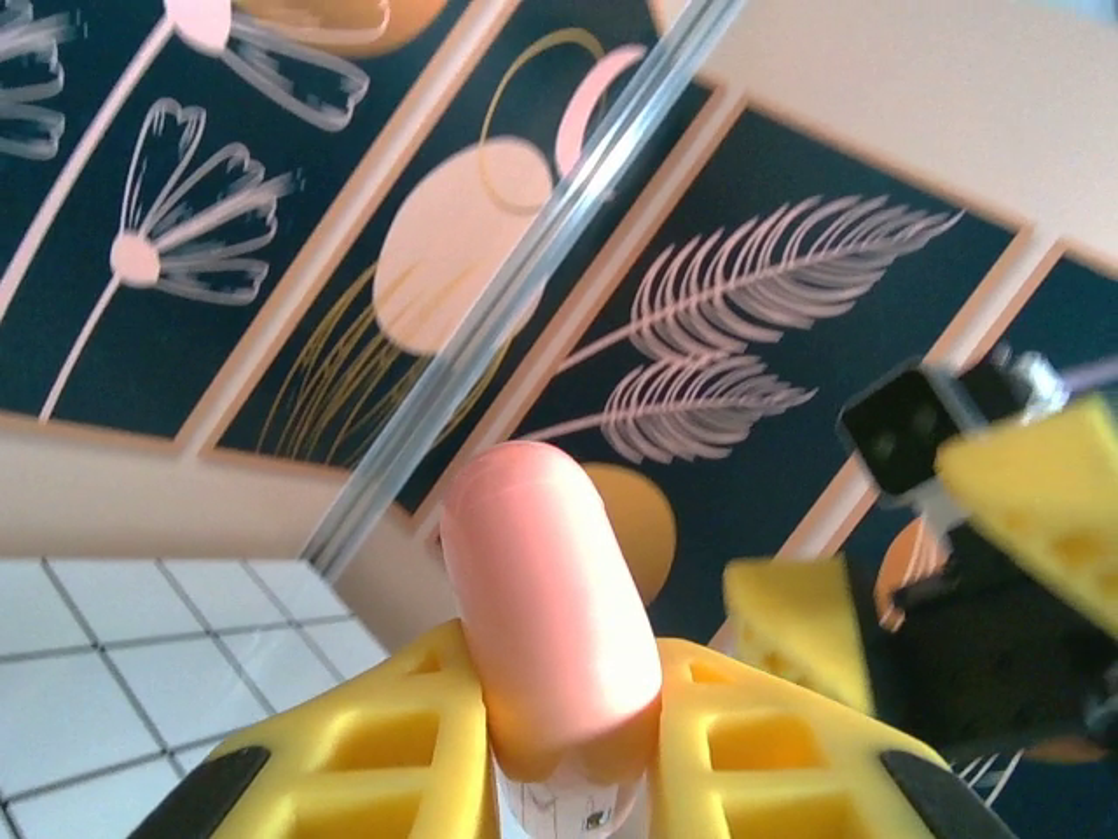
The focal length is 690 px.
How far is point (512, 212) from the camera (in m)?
0.760
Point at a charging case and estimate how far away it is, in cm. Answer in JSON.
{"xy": [551, 612], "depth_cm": 7.2}
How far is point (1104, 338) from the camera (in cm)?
61.4
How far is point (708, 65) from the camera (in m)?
0.794
